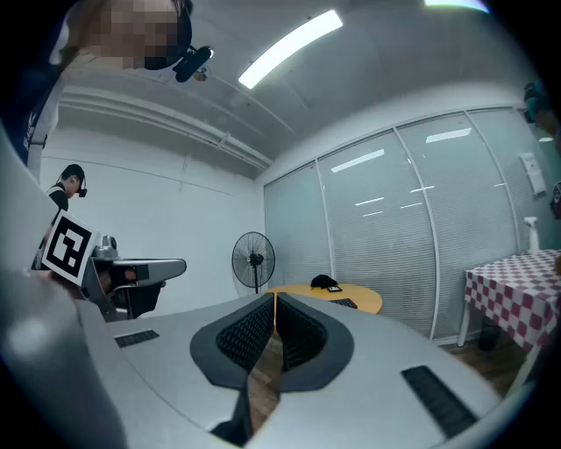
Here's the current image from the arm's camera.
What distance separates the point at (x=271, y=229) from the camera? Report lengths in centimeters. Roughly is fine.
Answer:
approximately 216 cm
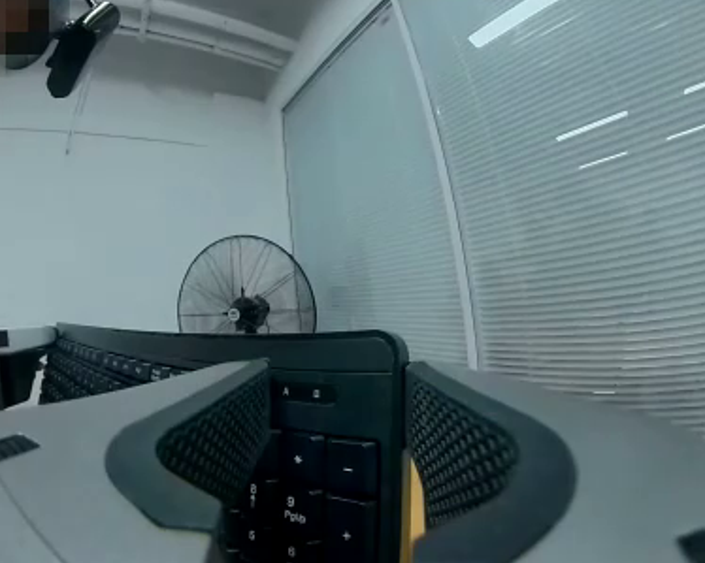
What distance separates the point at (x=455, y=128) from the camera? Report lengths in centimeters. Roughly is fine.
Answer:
approximately 81 cm
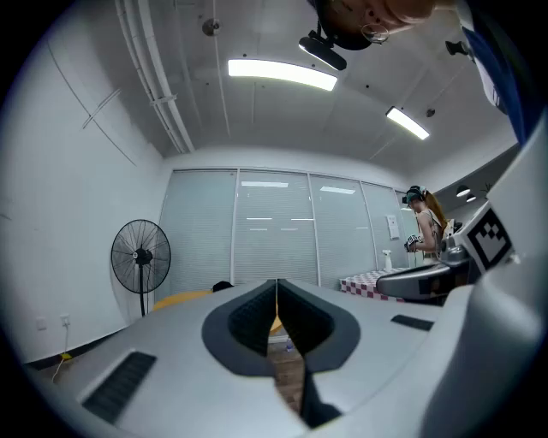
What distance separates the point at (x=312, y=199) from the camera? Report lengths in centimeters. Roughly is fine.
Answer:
approximately 188 cm
